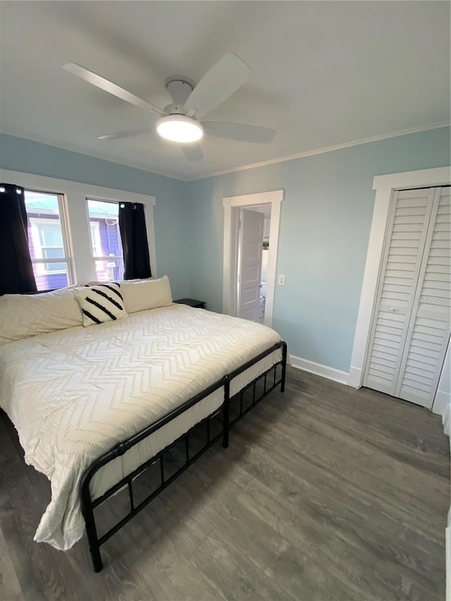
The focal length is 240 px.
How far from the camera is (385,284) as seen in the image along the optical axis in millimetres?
2387

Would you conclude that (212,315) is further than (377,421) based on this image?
Yes

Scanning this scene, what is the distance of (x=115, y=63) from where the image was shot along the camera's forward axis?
1.35 metres

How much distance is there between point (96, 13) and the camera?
1058 mm

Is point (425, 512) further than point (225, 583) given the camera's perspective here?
Yes

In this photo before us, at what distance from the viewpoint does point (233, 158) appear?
285cm

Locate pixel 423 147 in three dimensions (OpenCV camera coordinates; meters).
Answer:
(1.66, -1.28, 2.02)

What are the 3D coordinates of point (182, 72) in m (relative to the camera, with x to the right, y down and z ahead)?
(-0.25, -1.32, 1.40)

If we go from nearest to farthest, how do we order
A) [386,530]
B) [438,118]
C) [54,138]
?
[386,530], [438,118], [54,138]

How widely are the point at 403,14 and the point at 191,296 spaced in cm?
366

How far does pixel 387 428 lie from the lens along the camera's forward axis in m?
2.07

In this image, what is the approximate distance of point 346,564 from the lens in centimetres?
119

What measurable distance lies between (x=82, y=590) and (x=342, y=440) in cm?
180

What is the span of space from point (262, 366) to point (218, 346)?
51 centimetres

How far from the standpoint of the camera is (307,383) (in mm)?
2725

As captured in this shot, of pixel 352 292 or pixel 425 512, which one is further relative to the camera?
pixel 352 292

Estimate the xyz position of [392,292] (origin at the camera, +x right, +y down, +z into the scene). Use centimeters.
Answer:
(163, -8, 236)

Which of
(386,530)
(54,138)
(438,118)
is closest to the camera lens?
(386,530)

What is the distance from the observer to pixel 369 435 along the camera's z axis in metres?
1.99

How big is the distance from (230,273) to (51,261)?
2218mm

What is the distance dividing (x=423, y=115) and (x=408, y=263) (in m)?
1.15

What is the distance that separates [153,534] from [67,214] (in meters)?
2.94

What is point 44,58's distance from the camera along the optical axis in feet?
4.36
